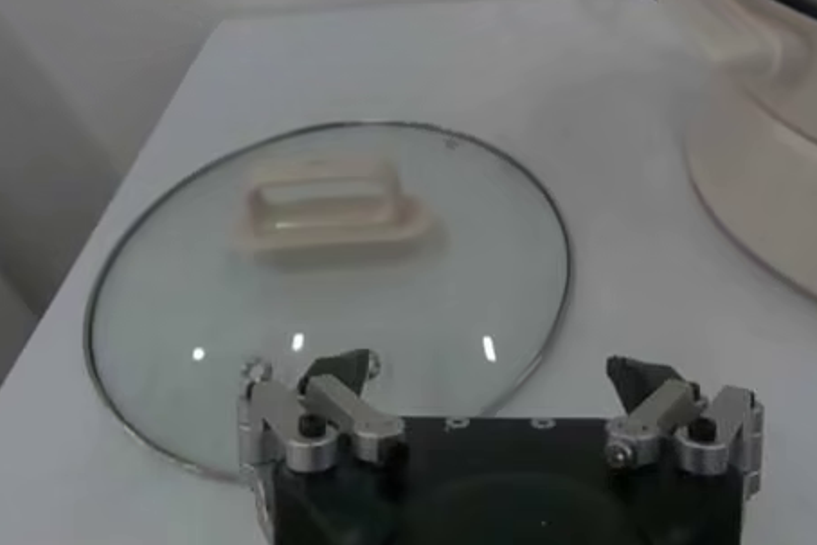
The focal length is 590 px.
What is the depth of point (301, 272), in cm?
33.4
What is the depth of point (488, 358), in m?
0.29
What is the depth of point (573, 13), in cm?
58.5
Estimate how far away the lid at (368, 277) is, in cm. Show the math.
Actual span ≈ 26.8 cm
Opposite edges: (86, 349), (564, 228)
Span in pixels = √((564 - 86)² + (349 - 228)²) = 493 px
Depth = focal length · actual span / span in pixels = 590 · 26.8 / 493 = 32.1 cm
